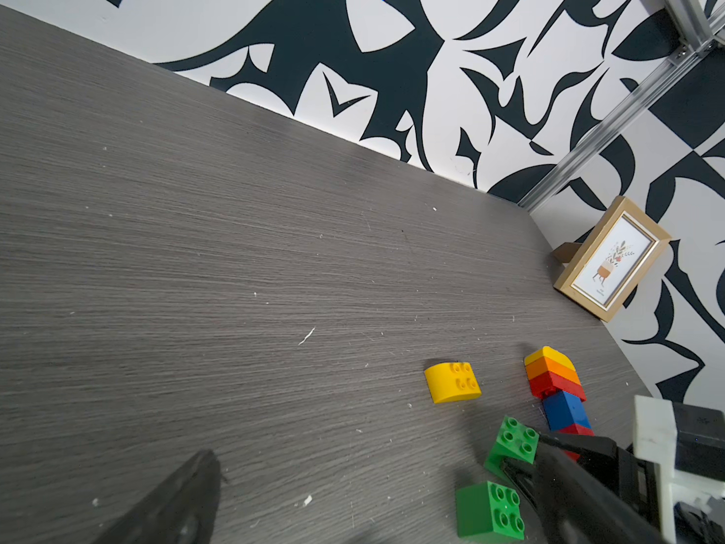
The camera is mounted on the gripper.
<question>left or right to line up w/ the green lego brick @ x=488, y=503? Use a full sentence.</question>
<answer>In the photo, the green lego brick @ x=488, y=503 is found to the right of the gripper.</answer>
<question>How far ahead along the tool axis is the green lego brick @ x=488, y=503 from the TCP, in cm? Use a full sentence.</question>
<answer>Depth-wise, along the approach, the green lego brick @ x=488, y=503 lies in front of the fingers by 9.2 centimetres.</answer>
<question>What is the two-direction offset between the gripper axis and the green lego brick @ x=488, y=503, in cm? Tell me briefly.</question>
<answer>Move the gripper 8.9 centimetres right and 16.6 centimetres down.</answer>
